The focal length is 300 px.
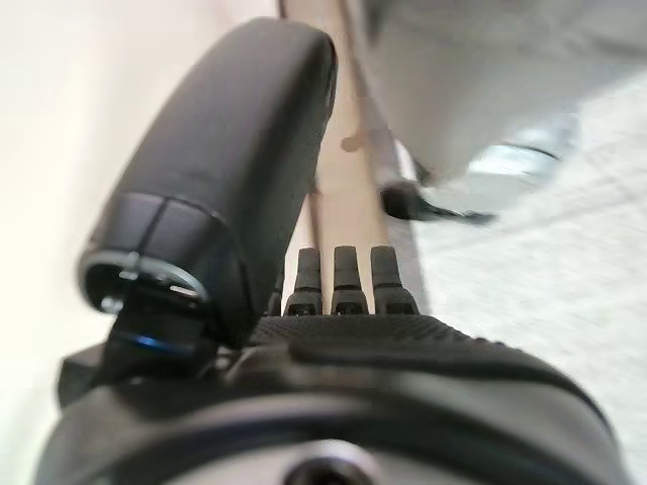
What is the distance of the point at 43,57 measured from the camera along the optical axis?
25.5 centimetres

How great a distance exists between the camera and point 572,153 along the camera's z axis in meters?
0.47

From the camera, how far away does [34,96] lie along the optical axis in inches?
9.88

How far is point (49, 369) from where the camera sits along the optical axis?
241 mm
